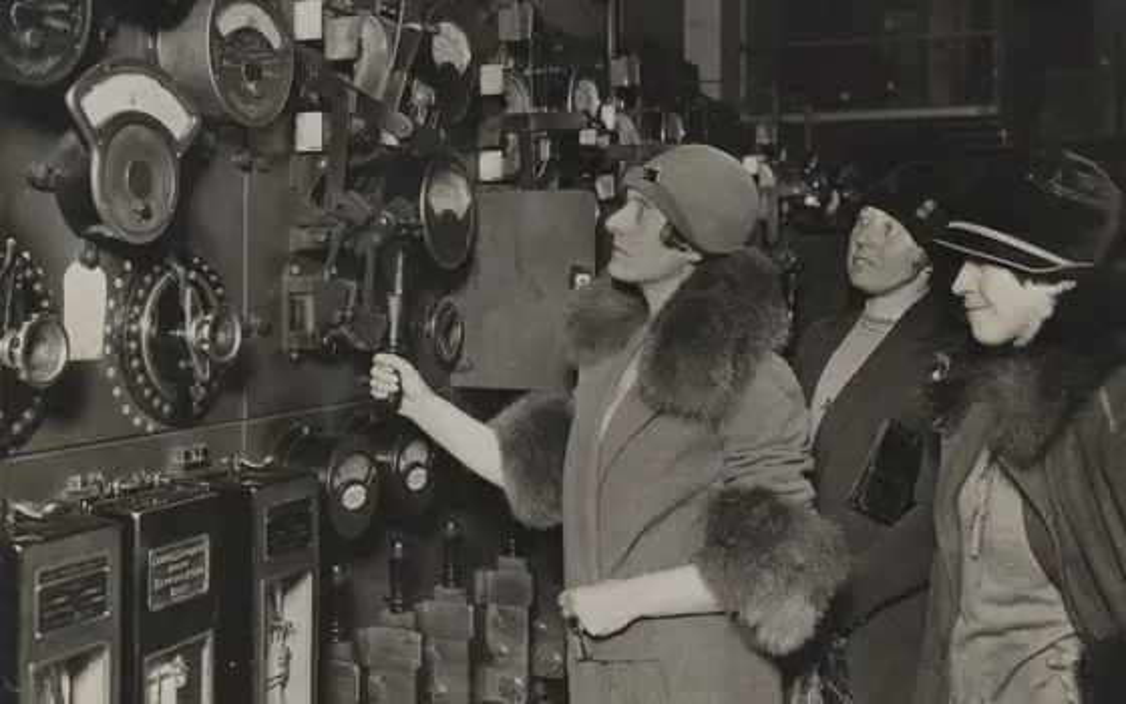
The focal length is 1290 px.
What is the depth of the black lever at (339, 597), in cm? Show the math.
Edge pixels: (339, 562), (340, 642)
Physical size ≈ 14.8 cm
Size in the image = √((340 − 339)² + (642 − 562)²) = 80 px
Depth = focal length × physical size ÷ size in the image = 1290 × 14.8 ÷ 80 = 238.7 cm
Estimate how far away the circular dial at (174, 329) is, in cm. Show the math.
Edge pixels: (174, 253), (174, 427)
Physical size ≈ 26.3 cm
Size in the image = 427 − 253 = 174 px
Depth = focal length × physical size ÷ size in the image = 1290 × 26.3 ÷ 174 = 195.0 cm
